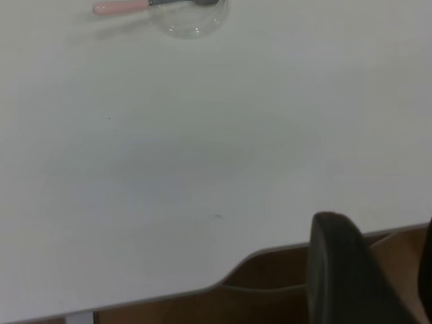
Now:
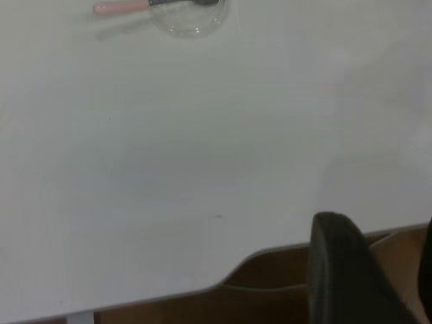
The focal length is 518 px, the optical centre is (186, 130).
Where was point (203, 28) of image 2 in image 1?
[203, 28]
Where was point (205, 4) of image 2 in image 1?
[205, 4]
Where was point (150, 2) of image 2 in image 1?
[150, 2]
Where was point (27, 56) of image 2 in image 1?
[27, 56]
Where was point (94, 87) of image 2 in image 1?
[94, 87]
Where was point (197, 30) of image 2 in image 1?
[197, 30]
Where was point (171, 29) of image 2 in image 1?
[171, 29]
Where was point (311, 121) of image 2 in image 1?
[311, 121]
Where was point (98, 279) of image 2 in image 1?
[98, 279]
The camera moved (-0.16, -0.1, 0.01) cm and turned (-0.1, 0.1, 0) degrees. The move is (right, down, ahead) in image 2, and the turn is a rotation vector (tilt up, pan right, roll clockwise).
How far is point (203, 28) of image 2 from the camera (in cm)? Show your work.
In image 1: (203, 28)
Lens distortion: small
Without the rotation = (203, 28) rotated by (0.1, -0.1, 0) degrees = (202, 27)
Shift in x = 202 - 203 = -1 px, too small to triangulate
Depth by eye: about 56.5 cm
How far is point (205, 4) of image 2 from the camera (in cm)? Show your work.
In image 1: (205, 4)
Lens distortion: small
Without the rotation = (205, 4) rotated by (0.1, -0.1, 0) degrees = (204, 3)
Shift in x = 204 - 205 = -1 px, too small to triangulate
Depth by eye: about 57.5 cm
